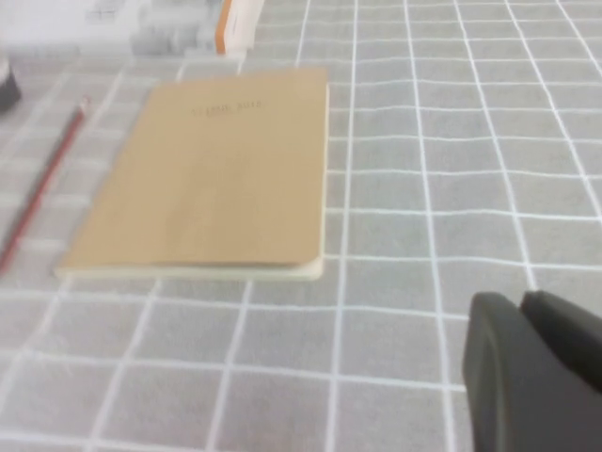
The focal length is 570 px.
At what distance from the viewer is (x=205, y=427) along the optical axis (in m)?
0.236

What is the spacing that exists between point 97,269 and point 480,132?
25.9 centimetres

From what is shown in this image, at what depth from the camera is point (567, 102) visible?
0.406 meters

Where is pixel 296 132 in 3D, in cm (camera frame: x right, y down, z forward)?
(0.2, -6.7, 38.3)

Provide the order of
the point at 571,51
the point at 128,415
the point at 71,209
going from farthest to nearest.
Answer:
the point at 571,51, the point at 71,209, the point at 128,415

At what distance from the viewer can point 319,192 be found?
33.4 cm

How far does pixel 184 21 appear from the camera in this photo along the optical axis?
51.0 centimetres

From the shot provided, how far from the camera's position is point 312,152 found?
0.365 metres

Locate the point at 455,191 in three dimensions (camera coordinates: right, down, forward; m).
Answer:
(0.097, -0.024, 0.341)

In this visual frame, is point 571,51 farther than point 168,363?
Yes

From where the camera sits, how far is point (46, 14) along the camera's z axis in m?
0.542

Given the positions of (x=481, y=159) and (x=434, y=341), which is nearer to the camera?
(x=434, y=341)

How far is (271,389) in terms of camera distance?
24.8 centimetres

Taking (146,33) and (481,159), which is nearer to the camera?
(481,159)

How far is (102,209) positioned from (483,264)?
0.219 m

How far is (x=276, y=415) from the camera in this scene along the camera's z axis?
239mm

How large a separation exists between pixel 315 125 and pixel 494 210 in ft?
0.431

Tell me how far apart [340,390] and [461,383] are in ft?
0.168

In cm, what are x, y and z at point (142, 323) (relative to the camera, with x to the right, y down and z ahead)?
(-7.4, 4.5, 27.9)

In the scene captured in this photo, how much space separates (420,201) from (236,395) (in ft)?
0.528

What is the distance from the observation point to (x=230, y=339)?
0.269 meters

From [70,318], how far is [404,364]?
164 millimetres

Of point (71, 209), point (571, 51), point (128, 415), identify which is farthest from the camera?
point (571, 51)
